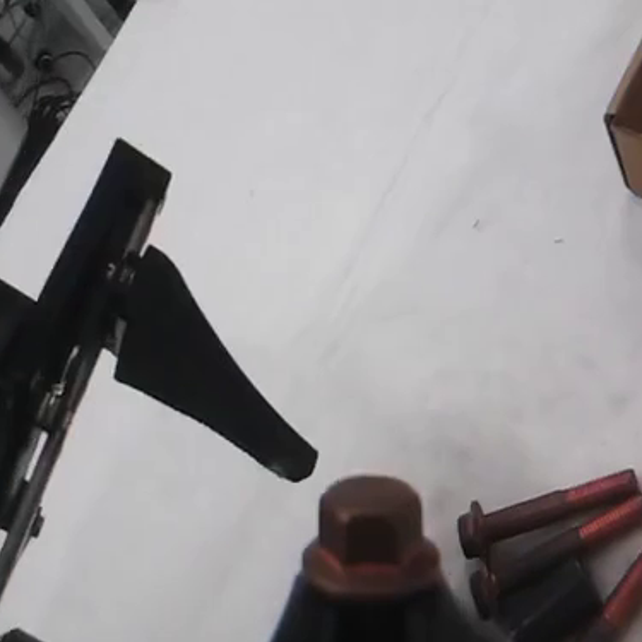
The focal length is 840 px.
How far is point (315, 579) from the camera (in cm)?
10.4
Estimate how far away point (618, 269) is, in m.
0.358
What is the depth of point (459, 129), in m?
0.448
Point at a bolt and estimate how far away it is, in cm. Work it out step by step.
Position in the image: (481, 529)
Opposite edges: (460, 539), (604, 476)
Size in the image = √((604 − 460)² + (539 − 476)²) = 157 px
True size ≈ 5.8 cm
Depth = focal length × true size ÷ size in the image = 840 × 5.8 ÷ 157 = 31.0 cm
